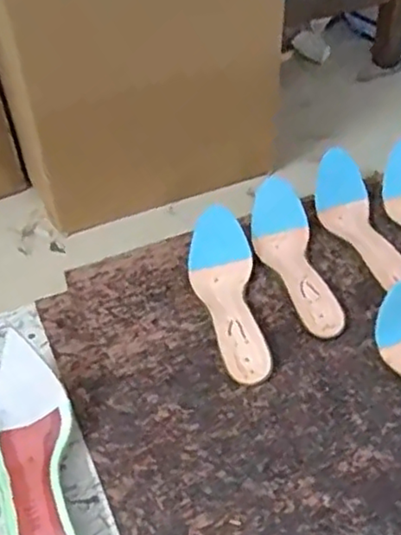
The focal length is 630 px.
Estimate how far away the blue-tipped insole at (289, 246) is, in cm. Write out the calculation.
Edge pixels: (264, 179), (325, 338)
True size ≈ 20.7 cm
Size in the image = √((325 − 264)² + (338 − 179)²) = 170 px
Depth = focal length × true size ÷ size in the image = 630 × 20.7 ÷ 170 = 76.7 cm
